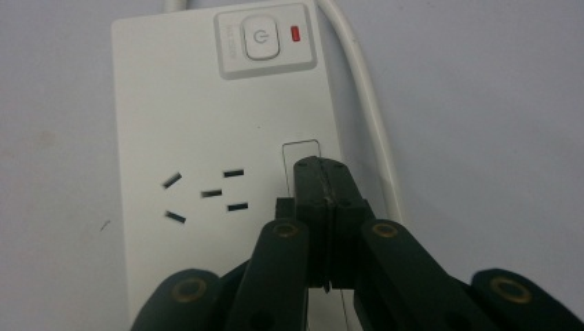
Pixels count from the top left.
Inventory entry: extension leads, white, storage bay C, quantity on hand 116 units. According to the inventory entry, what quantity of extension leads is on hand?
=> 116 units
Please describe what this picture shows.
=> A dark robotic gripper is positioned over a white electrical device with socket slots, a button and a cable, resting on a pale surface.
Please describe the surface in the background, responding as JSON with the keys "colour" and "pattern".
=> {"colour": "pale grey", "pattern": "plain"}
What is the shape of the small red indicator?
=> A small rectangle
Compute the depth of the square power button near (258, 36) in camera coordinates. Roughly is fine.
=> The depth is 12 centimetres.
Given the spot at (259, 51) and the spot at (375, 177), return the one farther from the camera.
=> The spot at (375, 177) is the farther one.
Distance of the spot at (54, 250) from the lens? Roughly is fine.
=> Depth: 13 centimetres.
